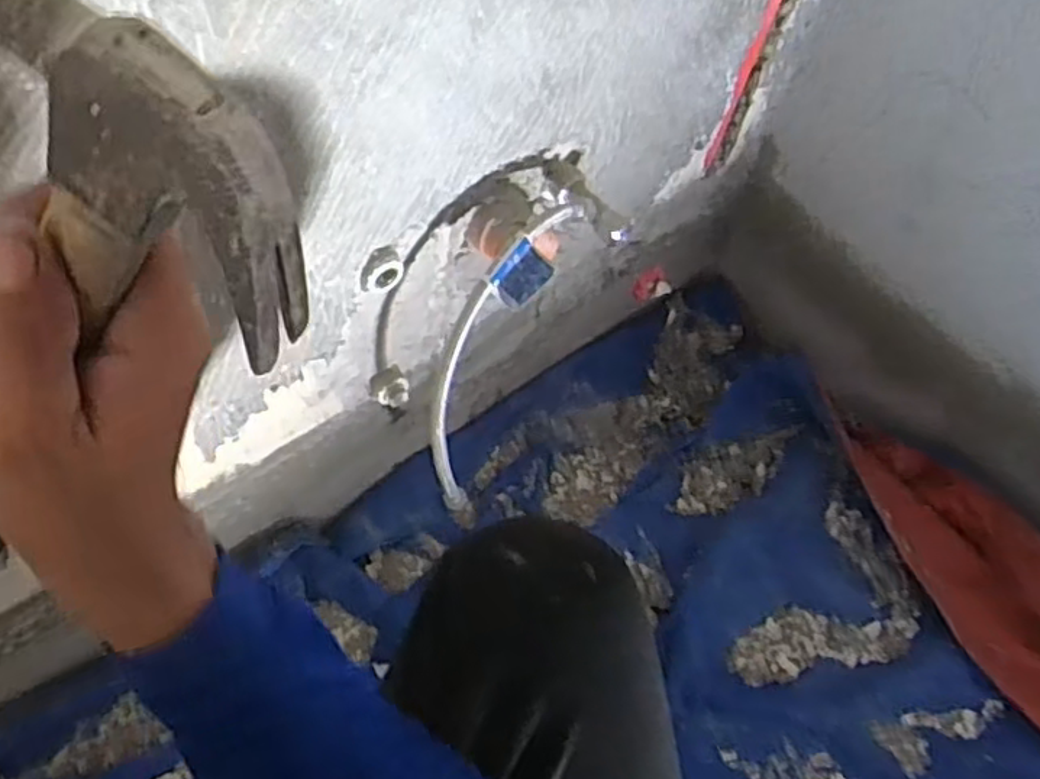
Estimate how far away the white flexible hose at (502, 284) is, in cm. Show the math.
Endpoints: (567, 204), (451, 514)
True size: about 31.0 cm
Size in pixels = sqrt((567 - 451)^2 + (514 - 204)^2) = 331 px
Focal length: about 880 px
Distance = focal length * true size / size in pixels = 880 * 31.0 / 331 = 82.4 cm
